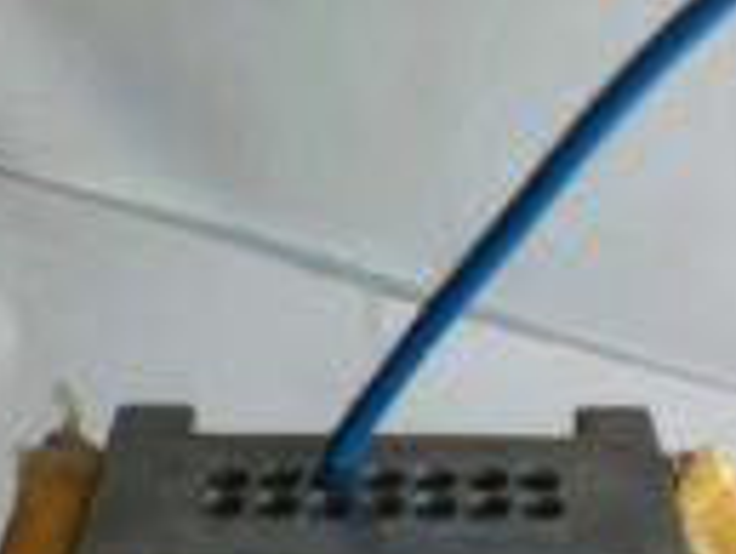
Is the camera more than 20 centimetres away from the spot at (276, 185)? Format: JSON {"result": true}
Let me know the depth of the spot at (236, 316). Give it in centimetres. Format: JSON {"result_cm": 50.1}
how far away is the spot at (253, 254) from the camera in this shot
Give it in centimetres. Format: JSON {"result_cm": 48.8}
Determine whether the spot at (527, 294) is positioned at a distance of less than 70 centimetres from the camera. Format: JSON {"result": true}
what's the real distance the spot at (487, 345) to the spot at (527, 294)
Give it in centimetres. Format: JSON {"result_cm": 2.1}
